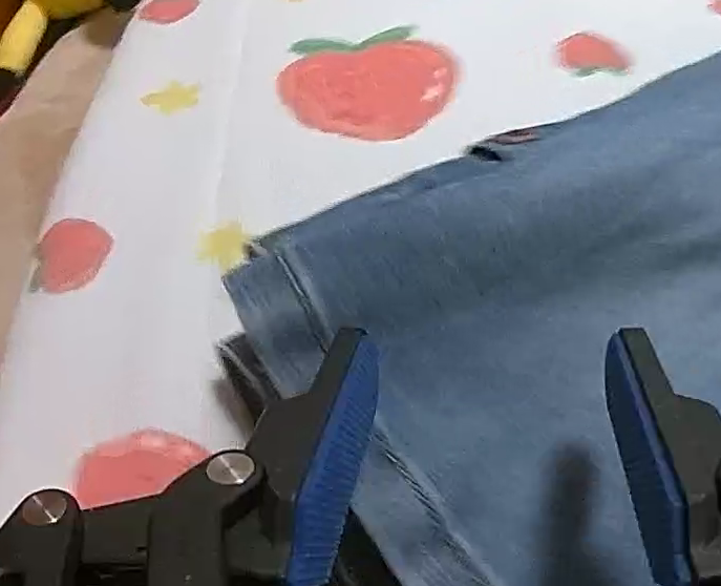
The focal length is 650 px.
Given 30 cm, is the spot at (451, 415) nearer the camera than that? yes
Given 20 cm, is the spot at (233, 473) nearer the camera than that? yes
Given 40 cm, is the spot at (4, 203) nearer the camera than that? no
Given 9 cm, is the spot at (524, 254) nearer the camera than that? no
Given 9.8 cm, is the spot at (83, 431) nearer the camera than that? no
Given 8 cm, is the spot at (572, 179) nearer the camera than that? no
